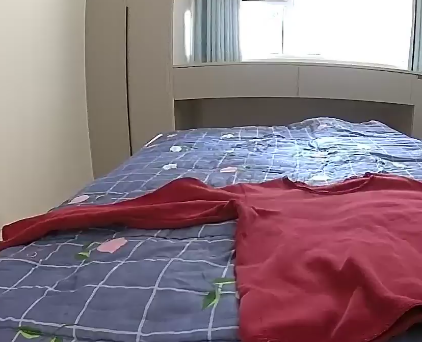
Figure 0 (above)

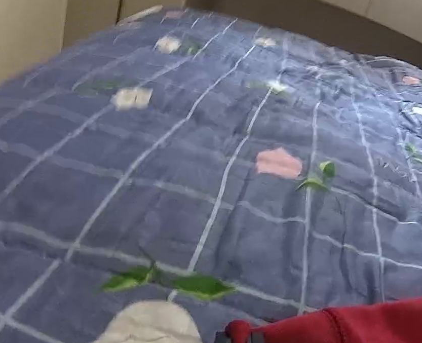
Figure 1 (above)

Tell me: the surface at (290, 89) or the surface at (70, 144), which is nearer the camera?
That's the surface at (70, 144).
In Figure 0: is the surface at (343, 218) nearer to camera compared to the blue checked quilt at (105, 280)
Nope
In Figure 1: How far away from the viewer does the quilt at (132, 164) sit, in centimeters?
The depth is 28.0 centimeters.
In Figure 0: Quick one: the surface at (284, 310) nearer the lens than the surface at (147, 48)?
Yep
